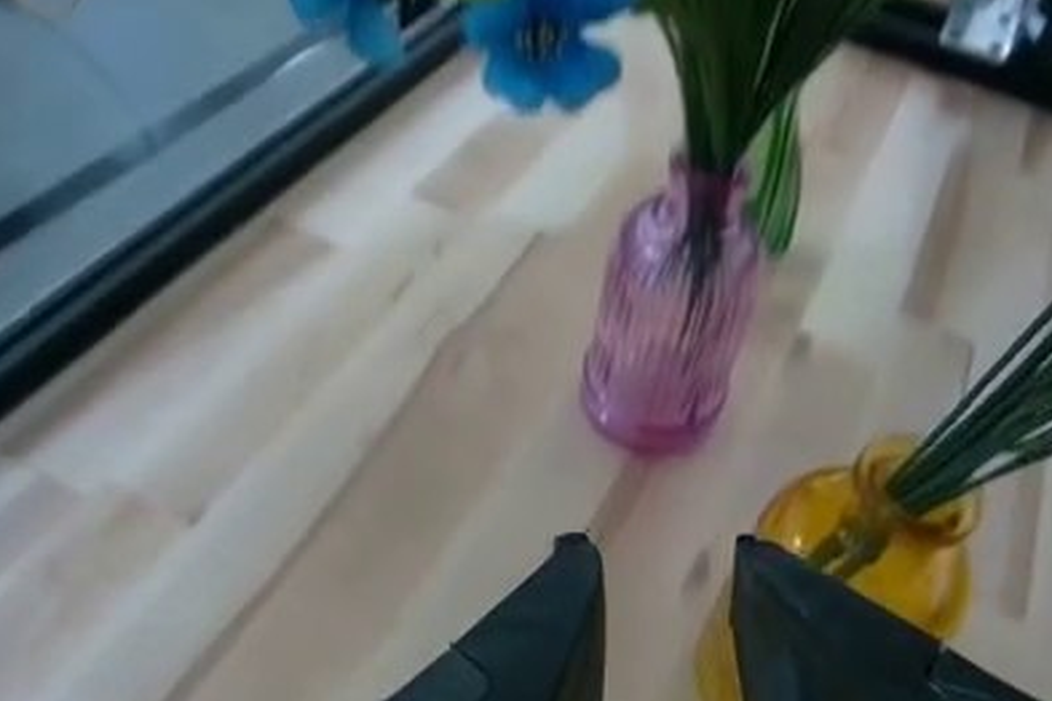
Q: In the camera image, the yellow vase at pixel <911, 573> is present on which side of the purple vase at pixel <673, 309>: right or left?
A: Right.
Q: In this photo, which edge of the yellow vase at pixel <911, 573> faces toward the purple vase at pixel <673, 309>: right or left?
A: Left.
